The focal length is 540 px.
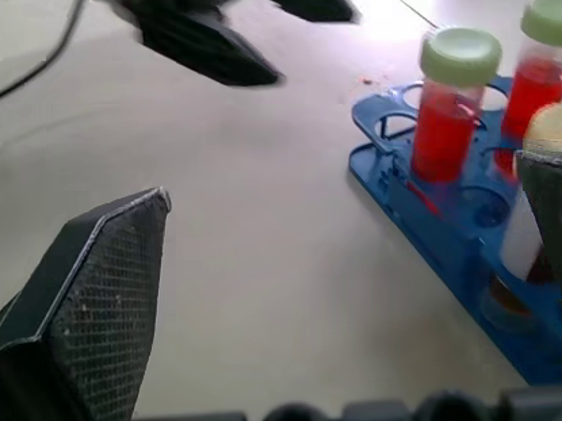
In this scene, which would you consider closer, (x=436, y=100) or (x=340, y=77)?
(x=436, y=100)

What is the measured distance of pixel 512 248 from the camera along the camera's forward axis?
0.224 m

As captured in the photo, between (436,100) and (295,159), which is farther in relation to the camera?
(295,159)

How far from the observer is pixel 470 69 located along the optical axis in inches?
8.99

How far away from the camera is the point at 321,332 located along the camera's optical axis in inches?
10.55

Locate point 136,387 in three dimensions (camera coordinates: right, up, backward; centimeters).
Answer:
(-2.1, -2.6, -8.2)

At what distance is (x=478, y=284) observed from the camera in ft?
0.843

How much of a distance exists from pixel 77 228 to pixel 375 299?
0.725 ft

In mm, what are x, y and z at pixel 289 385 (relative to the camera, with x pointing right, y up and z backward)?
(4, -80, -251)

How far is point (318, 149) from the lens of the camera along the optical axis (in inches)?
14.04

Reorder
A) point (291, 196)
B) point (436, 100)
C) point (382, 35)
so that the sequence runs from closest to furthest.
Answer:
point (436, 100)
point (291, 196)
point (382, 35)

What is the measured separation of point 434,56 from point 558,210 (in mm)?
164

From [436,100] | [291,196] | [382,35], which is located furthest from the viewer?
[382,35]

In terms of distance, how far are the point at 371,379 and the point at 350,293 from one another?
0.048 metres

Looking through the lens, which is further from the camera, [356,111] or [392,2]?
[392,2]

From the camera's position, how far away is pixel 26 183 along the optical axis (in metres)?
0.338

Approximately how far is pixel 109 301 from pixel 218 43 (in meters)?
0.200

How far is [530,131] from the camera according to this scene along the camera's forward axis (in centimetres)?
19.3

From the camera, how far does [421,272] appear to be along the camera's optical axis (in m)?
0.290

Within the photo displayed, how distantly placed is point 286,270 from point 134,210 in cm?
21.0

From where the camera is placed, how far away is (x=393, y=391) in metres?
0.246

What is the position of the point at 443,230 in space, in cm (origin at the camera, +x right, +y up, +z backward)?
(8.1, -1.0, -26.6)
